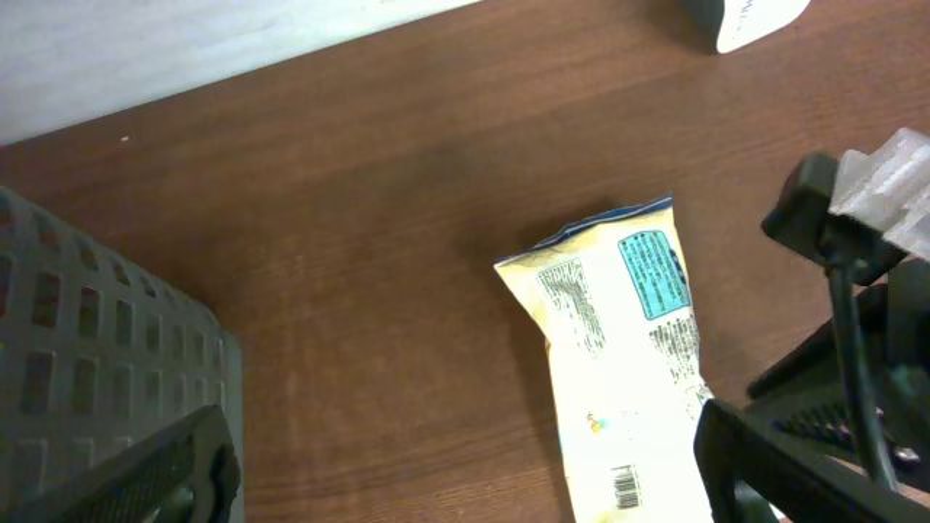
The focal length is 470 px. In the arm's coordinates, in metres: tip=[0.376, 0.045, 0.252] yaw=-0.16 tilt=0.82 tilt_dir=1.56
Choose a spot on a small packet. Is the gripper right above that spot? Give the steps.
Small packet: at (596, 282)
Spot straight below the gripper: (521, 435)
Offset right in the picture ≈ 0.056 m
Offset up in the picture ≈ 0.099 m
Picture right, in the arm's axes = (cos(yaw), sin(yaw)) = (cos(-0.16), sin(-0.16)) = (0.987, -0.159)
Picture up, in the arm's axes = (-sin(yaw), cos(yaw)) = (0.159, 0.987)
Move = offset right * picture right + offset up * picture up = 0.056 * (0.987, -0.159) + 0.099 * (0.159, 0.987) = (0.071, 0.089) m
Goal = tip + move = (0.376, 0.045) + (0.071, 0.089) = (0.447, 0.134) m
Length of the move = sqrt(0.071^2 + 0.089^2) = 0.114 m
Lined up (within 0.02 m)? 0.114 >= 0.02, so no
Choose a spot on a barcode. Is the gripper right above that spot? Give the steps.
Barcode: at (625, 472)
Spot straight below the gripper: (521, 435)
Offset right in the picture ≈ 0.067 m
Offset up in the picture ≈ -0.023 m
Picture right, in the arm's axes = (cos(yaw), sin(yaw)) = (cos(-0.16), sin(-0.16)) = (0.987, -0.159)
Picture up, in the arm's axes = (-sin(yaw), cos(yaw)) = (0.159, 0.987)
Move = offset right * picture right + offset up * picture up = 0.067 * (0.987, -0.159) + (-0.023) * (0.159, 0.987) = (0.062, -0.033) m
Goal = tip + move = (0.376, 0.045) + (0.062, -0.033) = (0.438, 0.012) m
Length of the move = sqrt(0.062^2 + (-0.033)^2) = 0.070 m
Lined up (within 0.02 m)? 0.070 >= 0.02, so no
